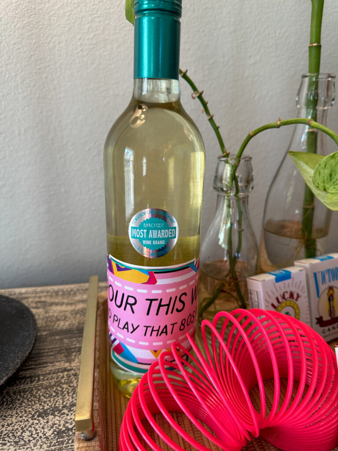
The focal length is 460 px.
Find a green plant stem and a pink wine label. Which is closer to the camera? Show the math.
Green plant stem: pixel (235, 181), depth ≈ 41.4 cm
Pink wine label: pixel (149, 310), depth ≈ 36.2 cm
Compare the depths: 36.2 < 41.4
Answer: pink wine label
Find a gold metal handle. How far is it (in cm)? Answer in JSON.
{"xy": [87, 366], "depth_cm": 35.7}
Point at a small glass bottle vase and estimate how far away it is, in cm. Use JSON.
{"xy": [228, 242], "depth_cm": 43.7}
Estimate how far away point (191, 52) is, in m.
0.500
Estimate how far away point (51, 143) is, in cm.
50.8
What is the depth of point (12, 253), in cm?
54.8
